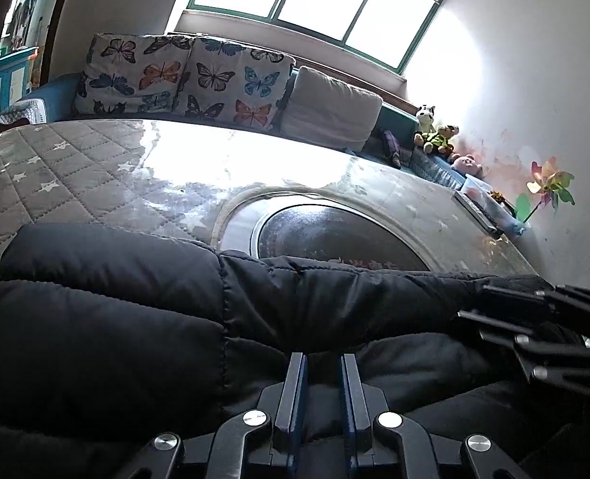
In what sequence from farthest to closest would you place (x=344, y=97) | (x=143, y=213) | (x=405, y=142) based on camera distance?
1. (x=405, y=142)
2. (x=344, y=97)
3. (x=143, y=213)

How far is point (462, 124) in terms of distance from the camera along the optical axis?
1935 millimetres

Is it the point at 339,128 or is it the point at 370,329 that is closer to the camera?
the point at 370,329

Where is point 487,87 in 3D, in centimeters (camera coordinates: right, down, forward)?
(143.4, -127.3, 170.8)

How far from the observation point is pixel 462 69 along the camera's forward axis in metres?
1.923

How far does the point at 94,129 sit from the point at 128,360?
1.503 feet

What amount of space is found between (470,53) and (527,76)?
668 millimetres

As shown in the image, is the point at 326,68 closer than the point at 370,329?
No

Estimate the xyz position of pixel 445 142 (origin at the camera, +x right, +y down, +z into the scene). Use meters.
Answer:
(1.131, -0.795, 1.966)

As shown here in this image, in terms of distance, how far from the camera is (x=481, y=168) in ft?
5.748

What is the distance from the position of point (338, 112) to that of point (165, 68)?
110.2cm

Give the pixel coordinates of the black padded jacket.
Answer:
(99, 327)

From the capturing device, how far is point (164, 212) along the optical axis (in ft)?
1.040

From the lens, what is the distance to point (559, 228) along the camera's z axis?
1.168 m

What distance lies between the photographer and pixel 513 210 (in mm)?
1434

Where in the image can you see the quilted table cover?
(37, 169)

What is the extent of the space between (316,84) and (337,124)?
0.995ft

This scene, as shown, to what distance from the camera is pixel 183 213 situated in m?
0.329

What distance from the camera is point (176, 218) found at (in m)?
0.318
